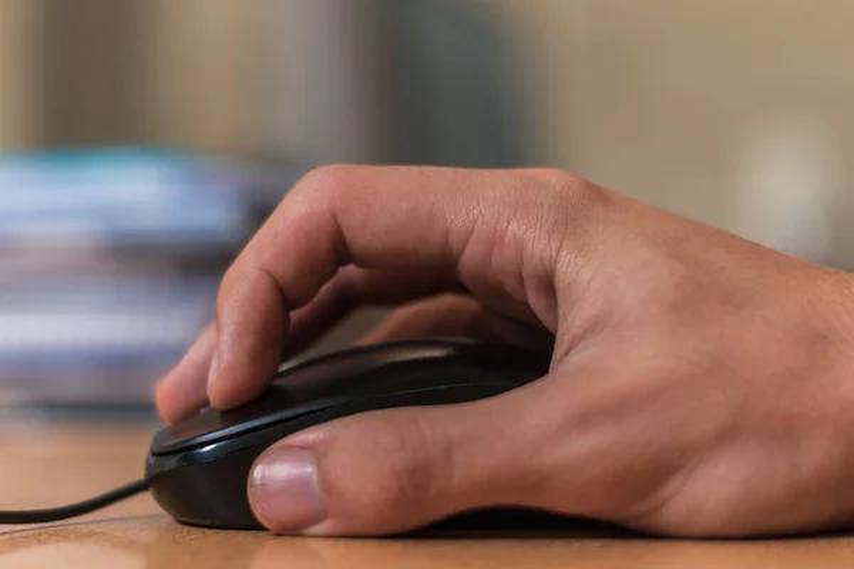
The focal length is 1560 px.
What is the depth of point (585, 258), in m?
0.346
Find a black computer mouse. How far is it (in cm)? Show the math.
Position in the image: (316, 399)
Edge pixels: (148, 481), (547, 353)
Apparent size = √((547 - 148)² + (481 - 353)²) = 419 px
Real size ≈ 9.3 cm
Depth = focal length × real size / apparent size = 1560 × 9.3 / 419 = 34.6 cm
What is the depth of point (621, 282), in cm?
33.7
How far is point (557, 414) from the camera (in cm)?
32.0
